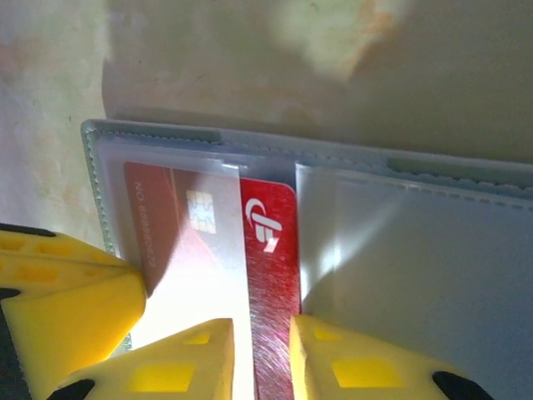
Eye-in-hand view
From the fingertips, how far forward (along the gripper axis) is the red card @ (272, 242)?
Answer:
Estimated 0.3in.
What's the lateral misalignment of the red card @ (272, 242) relative to the jaws?
Answer:
That's 0.1in to the right.
In the wrist cam view, is the red card @ (272, 242) up or down from where the gripper points, and by how much?
Answer:
Moving 0.8in up aligns it.
